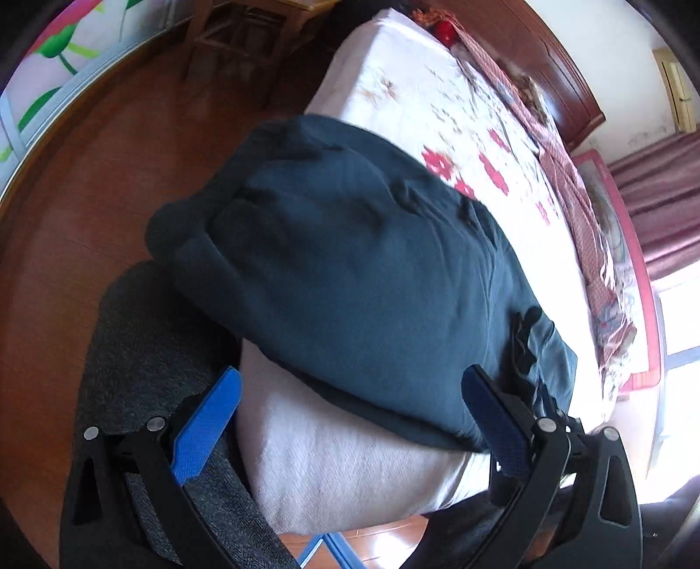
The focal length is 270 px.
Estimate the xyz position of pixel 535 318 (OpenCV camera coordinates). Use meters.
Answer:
(0.238, 0.031, 0.284)

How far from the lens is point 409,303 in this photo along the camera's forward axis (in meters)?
0.159

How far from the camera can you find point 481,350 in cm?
20.8

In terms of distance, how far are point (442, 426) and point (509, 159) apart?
2.218ft

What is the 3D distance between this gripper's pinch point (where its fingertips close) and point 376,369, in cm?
1.9

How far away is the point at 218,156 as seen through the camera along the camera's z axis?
0.682 m

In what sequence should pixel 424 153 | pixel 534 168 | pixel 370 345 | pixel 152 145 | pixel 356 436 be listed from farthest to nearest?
1. pixel 534 168
2. pixel 152 145
3. pixel 424 153
4. pixel 356 436
5. pixel 370 345

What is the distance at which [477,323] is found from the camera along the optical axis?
0.204 meters

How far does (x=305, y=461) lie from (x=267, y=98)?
40.47 inches

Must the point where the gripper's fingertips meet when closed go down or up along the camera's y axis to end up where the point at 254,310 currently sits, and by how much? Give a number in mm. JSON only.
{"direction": "up", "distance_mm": 28}

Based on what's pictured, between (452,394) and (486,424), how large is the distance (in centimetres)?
10.0

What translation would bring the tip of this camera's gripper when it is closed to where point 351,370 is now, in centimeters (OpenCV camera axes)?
(0.1, 0.4, 0.3)

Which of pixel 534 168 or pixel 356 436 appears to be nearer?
pixel 356 436

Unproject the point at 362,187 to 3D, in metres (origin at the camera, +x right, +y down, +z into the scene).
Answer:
(0.009, -0.074, 0.176)

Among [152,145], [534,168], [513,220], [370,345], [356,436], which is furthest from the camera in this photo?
[534,168]

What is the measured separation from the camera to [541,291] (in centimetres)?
41.3

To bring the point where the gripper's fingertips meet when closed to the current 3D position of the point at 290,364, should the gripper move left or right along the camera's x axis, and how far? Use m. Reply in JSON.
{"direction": "left", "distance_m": 0.027}

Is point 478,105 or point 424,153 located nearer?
point 424,153

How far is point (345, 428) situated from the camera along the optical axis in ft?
0.567

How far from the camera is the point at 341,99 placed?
258mm

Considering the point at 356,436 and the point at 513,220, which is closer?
the point at 356,436

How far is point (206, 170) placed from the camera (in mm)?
657

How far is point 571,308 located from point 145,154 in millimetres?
1302

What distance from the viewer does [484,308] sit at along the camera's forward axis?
21.5 cm

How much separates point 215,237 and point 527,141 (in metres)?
1.226

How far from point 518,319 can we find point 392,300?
0.238 meters

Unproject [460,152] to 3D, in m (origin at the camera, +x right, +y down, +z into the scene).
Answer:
(0.182, -0.233, 0.370)
